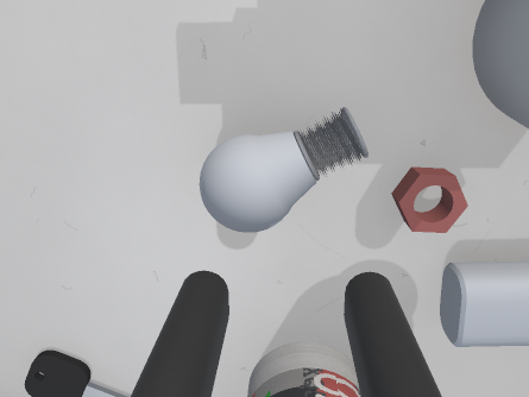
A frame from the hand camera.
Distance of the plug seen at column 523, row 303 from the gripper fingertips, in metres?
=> 0.077
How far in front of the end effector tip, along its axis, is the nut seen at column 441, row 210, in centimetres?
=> 2.6
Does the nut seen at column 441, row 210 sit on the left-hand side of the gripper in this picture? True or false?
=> false
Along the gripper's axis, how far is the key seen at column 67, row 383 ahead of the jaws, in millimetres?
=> 25
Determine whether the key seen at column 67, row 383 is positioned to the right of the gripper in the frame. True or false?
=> false
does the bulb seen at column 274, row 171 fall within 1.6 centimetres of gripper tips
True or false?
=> false
